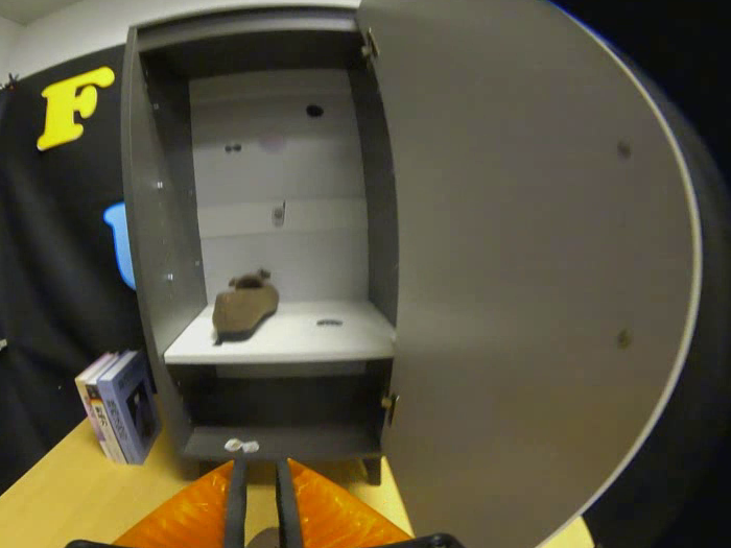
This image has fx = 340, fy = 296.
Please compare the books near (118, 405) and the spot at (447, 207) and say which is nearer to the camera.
the spot at (447, 207)

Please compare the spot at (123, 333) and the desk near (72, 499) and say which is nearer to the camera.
the desk near (72, 499)

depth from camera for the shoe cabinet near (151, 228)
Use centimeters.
approx. 41.5 cm

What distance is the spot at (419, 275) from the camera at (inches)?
approx. 16.1 in

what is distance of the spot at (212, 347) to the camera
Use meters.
approx. 0.458 m

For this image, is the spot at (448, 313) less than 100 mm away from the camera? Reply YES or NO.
NO

